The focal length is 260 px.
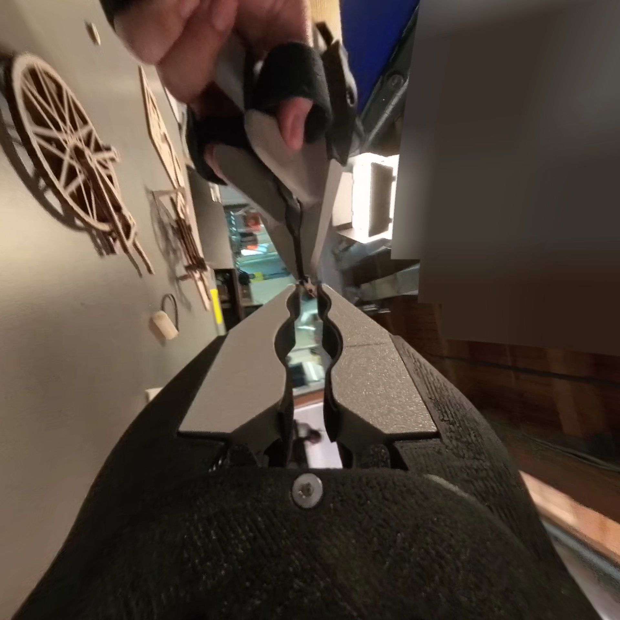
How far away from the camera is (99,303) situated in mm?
125

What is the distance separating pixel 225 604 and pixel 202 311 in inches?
16.32

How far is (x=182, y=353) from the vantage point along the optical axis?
9.85 inches

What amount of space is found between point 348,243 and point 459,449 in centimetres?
488.9

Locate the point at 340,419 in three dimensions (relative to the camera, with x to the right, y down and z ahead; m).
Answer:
(0.008, 0.029, 0.070)

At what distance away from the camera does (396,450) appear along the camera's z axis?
0.201ft

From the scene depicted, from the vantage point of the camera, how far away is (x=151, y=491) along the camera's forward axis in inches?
2.11

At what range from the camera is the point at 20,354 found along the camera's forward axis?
0.256ft

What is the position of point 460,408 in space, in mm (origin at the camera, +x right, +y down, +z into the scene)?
(41, 26, 70)

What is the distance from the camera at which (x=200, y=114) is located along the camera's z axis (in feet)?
0.46

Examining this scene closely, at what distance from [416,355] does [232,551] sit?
0.230 feet

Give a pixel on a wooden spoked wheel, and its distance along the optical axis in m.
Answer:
(64, 144), 0.110 m

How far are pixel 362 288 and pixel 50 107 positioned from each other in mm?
4753

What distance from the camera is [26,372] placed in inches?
3.10

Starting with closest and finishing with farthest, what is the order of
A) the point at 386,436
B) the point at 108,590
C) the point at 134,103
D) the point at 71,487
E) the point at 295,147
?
the point at 108,590 → the point at 386,436 → the point at 71,487 → the point at 295,147 → the point at 134,103

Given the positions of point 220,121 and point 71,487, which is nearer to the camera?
point 71,487

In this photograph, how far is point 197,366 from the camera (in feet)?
0.27

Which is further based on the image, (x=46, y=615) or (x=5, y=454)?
(x=5, y=454)
